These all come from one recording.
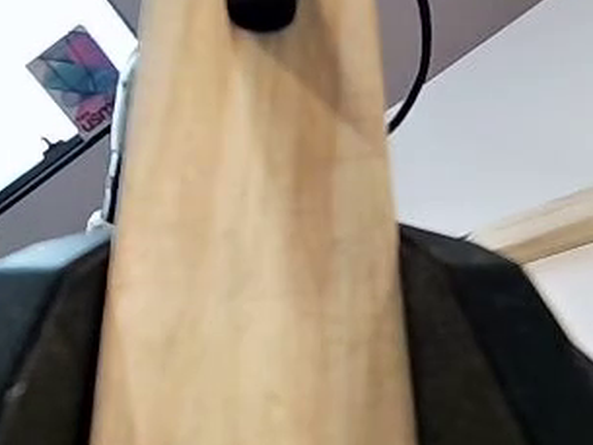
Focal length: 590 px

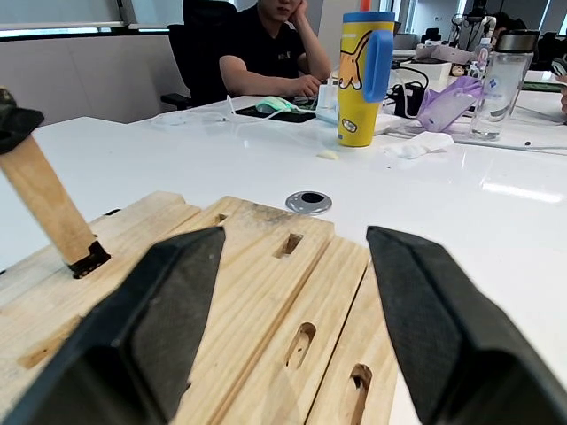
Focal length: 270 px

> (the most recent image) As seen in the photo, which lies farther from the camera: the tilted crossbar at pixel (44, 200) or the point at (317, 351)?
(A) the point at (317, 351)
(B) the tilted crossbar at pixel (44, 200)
B
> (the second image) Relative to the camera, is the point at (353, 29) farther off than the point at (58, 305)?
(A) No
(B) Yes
B
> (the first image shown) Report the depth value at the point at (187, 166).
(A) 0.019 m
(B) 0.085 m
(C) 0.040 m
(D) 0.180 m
B
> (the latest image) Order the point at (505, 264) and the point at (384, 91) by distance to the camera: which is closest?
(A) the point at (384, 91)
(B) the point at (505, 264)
B
